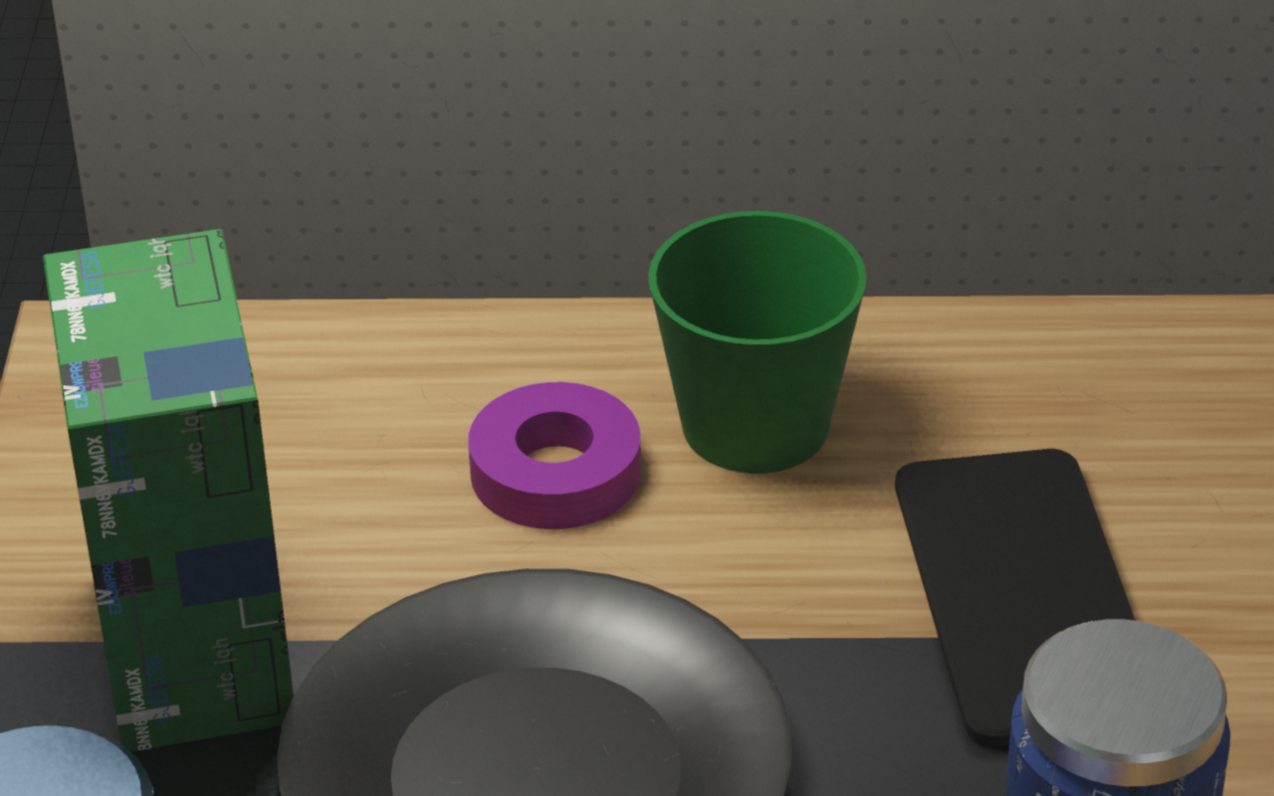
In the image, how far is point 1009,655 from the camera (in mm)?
1216

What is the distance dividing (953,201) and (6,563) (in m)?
0.548

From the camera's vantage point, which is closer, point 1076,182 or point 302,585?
point 302,585

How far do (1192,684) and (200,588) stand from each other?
354mm

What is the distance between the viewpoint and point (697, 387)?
1.285m

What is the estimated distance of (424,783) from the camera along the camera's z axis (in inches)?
46.28

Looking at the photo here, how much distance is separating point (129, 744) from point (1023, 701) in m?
0.340

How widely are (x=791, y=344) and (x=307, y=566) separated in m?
0.212

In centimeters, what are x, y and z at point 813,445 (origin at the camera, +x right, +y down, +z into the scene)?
(7.3, 1.9, 131.4)

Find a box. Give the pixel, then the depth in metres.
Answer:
[171,487], 1.118 metres

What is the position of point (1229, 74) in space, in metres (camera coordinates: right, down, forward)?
(0.287, -0.157, 1.550)

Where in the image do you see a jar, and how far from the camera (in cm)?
[1119,715], 106.3 cm

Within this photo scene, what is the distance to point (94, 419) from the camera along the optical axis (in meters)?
1.095

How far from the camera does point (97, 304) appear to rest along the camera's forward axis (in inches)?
45.01

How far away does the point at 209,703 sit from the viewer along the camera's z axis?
3.899 ft

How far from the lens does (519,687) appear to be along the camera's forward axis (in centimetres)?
121.3

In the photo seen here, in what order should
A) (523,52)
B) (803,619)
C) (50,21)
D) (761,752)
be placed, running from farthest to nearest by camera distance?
(50,21)
(523,52)
(803,619)
(761,752)

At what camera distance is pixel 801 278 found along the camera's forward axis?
1325mm

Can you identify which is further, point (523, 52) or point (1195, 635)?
point (523, 52)
